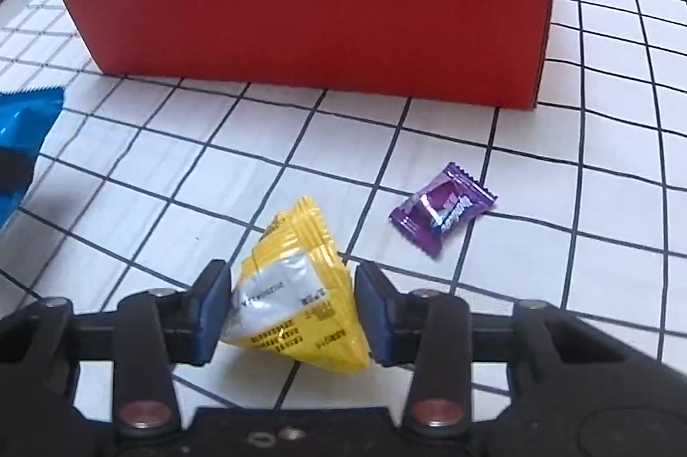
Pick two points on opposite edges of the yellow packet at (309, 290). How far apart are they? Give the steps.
Actual size ≈ 3.9 cm
Endpoints: (292, 357), (326, 229)
Size in pixels = sqrt((326 - 292)^2 + (357 - 229)^2) = 132 px
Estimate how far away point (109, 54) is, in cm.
30.9
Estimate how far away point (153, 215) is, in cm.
24.0
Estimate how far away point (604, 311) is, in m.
0.16
